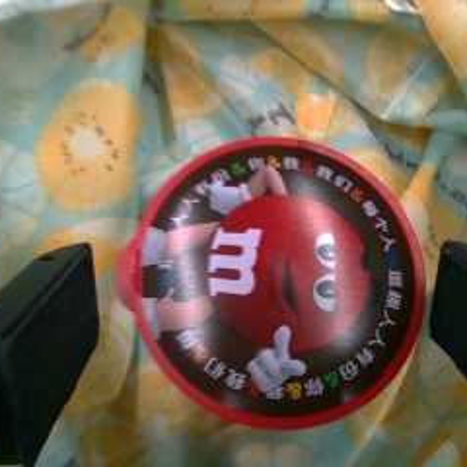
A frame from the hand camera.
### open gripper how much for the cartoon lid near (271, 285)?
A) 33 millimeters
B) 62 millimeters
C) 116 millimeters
B

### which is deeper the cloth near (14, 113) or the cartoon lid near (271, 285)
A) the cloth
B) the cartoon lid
A

